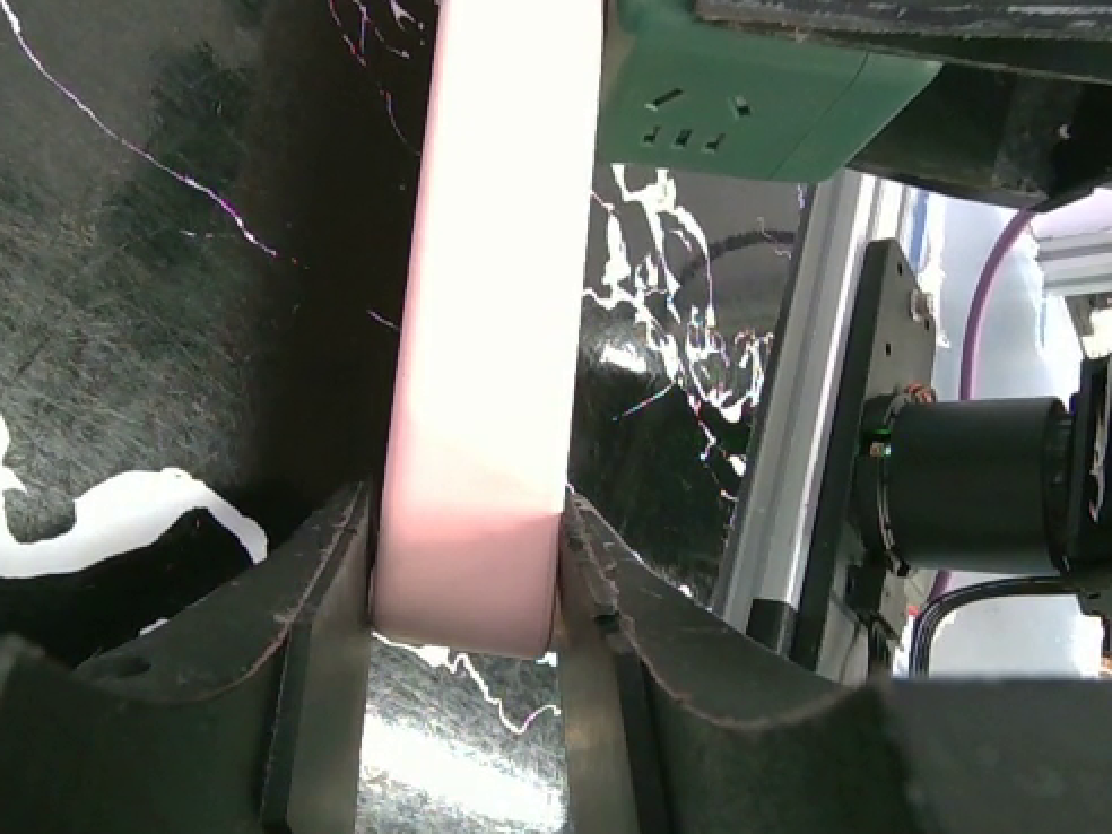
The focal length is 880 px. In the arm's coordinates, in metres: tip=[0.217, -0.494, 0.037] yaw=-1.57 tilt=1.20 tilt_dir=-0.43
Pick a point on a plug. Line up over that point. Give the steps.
Plug: at (744, 39)
Going straight down, the gripper lands at: (373, 520)
Gap right in the image ≈ 0.017 m
Gap up in the image ≈ 0.078 m
Image right, in the arm's axes = (cos(yaw), sin(yaw)) = (cos(-1.57), sin(-1.57)) = (0.001, -1.000)
Image up, in the arm's axes = (-sin(yaw), cos(yaw)) = (1.000, 0.001)
Move = gap right × image right + gap up × image up = 0.017 × (0.001, -1.000) + 0.078 × (1.000, 0.001) = (0.078, -0.017) m
Goal = tip + move = (0.217, -0.494) + (0.078, -0.017) = (0.295, -0.511) m
Distance to move = √(0.078² + (-0.017)²) = 0.080 m
Already lined up (within 0.02 m)? 0.080 ≥ 0.02, so no
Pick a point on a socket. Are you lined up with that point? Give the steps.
Socket: at (746, 105)
Going straight down, the gripper lands at: (373, 520)
Gap right in the image ≈ 0.031 m
Gap up in the image ≈ 0.074 m
Image right, in the arm's axes = (cos(yaw), sin(yaw)) = (cos(-1.57), sin(-1.57)) = (0.001, -1.000)
Image up, in the arm's axes = (-sin(yaw), cos(yaw)) = (1.000, 0.001)
Move = gap right × image right + gap up × image up = 0.031 × (0.001, -1.000) + 0.074 × (1.000, 0.001) = (0.074, -0.031) m
Goal = tip + move = (0.217, -0.494) + (0.074, -0.031) = (0.291, -0.525) m
Distance to move = √(0.074² + (-0.031)²) = 0.080 m
Lined up (within 0.02 m)? 0.080 ≥ 0.02, so no
